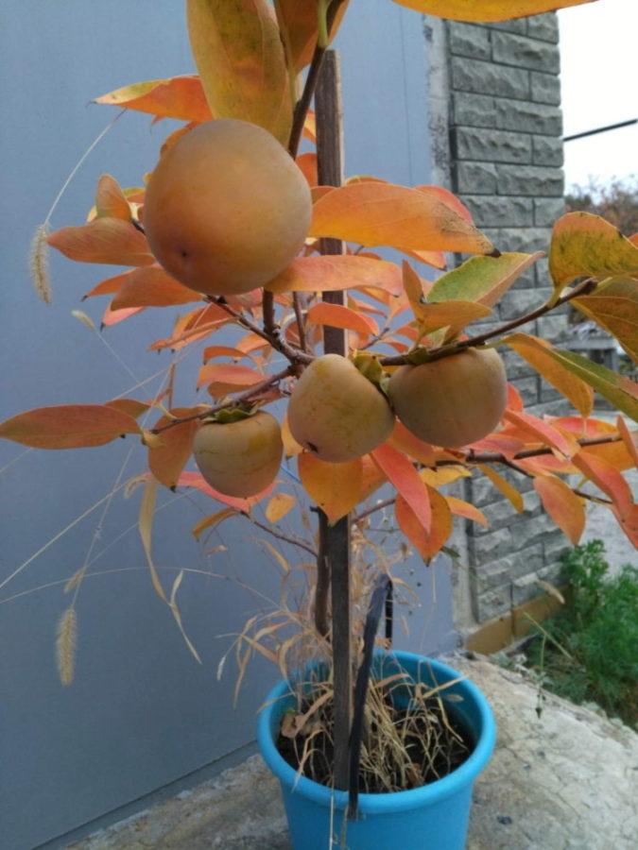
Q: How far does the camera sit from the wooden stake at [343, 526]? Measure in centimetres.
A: It's about 77.8 cm away.
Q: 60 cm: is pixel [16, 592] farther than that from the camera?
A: yes
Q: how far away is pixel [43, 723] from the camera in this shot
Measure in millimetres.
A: Its depth is about 1134 mm.
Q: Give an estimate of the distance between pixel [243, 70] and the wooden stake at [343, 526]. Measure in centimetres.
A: Looks like 39.8 cm.
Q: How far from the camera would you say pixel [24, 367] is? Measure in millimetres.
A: 1092 mm, roughly.
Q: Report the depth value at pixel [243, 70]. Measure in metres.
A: Approximately 0.516 m.
